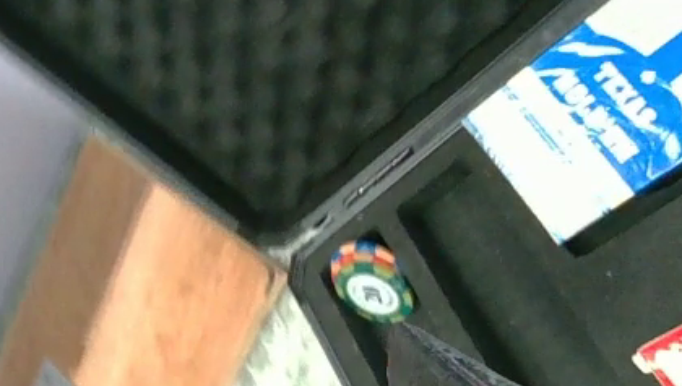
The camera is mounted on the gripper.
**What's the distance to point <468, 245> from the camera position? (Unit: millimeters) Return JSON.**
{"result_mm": 345}

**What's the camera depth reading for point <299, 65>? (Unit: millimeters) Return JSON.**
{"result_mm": 343}

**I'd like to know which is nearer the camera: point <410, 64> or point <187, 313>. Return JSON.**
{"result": "point <410, 64>"}

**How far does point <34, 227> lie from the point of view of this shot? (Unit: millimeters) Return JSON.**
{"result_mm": 575}

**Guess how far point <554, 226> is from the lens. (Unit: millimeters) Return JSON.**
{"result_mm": 296}

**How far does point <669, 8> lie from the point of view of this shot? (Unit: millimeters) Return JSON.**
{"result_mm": 283}

